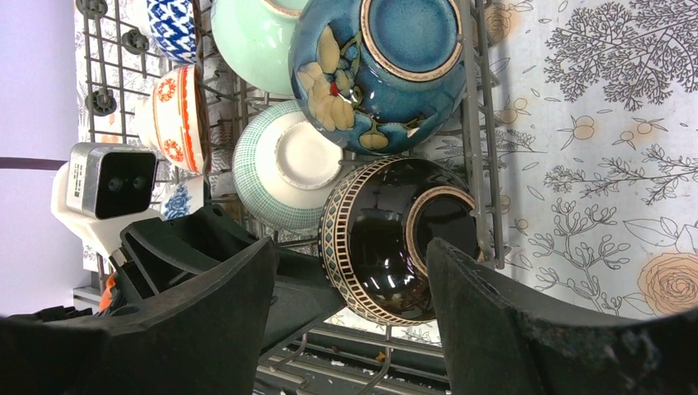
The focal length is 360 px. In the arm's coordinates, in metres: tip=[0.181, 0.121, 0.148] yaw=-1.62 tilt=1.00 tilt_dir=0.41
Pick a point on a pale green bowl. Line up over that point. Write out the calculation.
Pale green bowl: at (253, 24)
Where the gripper would land: (401, 234)
Offset right in the image ≈ -0.120 m
Offset up in the image ≈ 0.145 m
Image right, in the arm's axes = (cos(yaw), sin(yaw)) = (cos(-1.62), sin(-1.62)) = (-0.049, -0.999)
Image up, in the arm's axes = (-sin(yaw), cos(yaw)) = (0.999, -0.049)
Move = offset right · image right + offset up · image up = -0.120 · (-0.049, -0.999) + 0.145 · (0.999, -0.049) = (0.151, 0.113) m
Target = tip + move = (0.181, 0.121) + (0.151, 0.113) = (0.332, 0.234) m
Length of the move = √(0.151² + 0.113²) = 0.189 m
Lined up already (within 0.02 m)? 0.189 ≥ 0.02, so no
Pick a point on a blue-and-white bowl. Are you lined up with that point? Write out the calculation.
Blue-and-white bowl: at (165, 32)
Where the gripper would land: (401, 234)
Offset right in the image ≈ -0.258 m
Offset up in the image ≈ 0.180 m
Image right, in the arm's axes = (cos(yaw), sin(yaw)) = (cos(-1.62), sin(-1.62)) = (-0.049, -0.999)
Image up, in the arm's axes = (-sin(yaw), cos(yaw)) = (0.999, -0.049)
Move = offset right · image right + offset up · image up = -0.258 · (-0.049, -0.999) + 0.180 · (0.999, -0.049) = (0.192, 0.249) m
Target = tip + move = (0.181, 0.121) + (0.192, 0.249) = (0.373, 0.370) m
Length of the move = √(0.192² + 0.249²) = 0.314 m
Lined up (within 0.02 m)? 0.314 ≥ 0.02, so no
